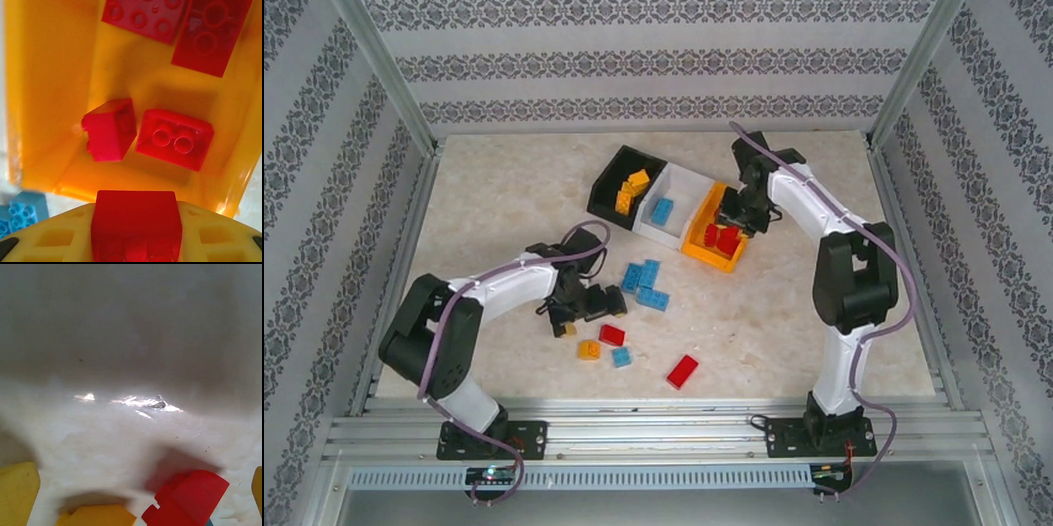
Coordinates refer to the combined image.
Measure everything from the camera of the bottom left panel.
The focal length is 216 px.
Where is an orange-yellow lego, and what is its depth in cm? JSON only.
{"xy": [96, 516], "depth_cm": 11.5}
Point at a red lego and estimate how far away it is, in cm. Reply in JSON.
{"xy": [187, 500], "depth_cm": 10.1}
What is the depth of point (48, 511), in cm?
11.5
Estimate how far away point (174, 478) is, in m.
0.123
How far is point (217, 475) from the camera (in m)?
0.129
